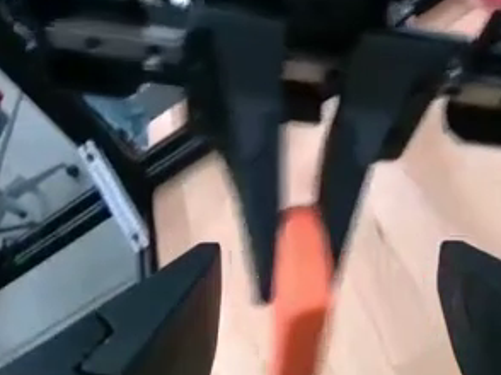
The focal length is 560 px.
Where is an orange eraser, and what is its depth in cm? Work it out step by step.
Location: (304, 251)
Endpoints: (273, 298), (331, 300)
Apparent span = √((331 - 273)² + (300 - 298)²) = 58 px
True span ≈ 1.3 cm
Depth = focal length · true span / apparent span = 560 · 1.3 / 58 = 12.6 cm
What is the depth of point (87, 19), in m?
0.188
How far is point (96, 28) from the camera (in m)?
0.191
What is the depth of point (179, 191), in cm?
70.8
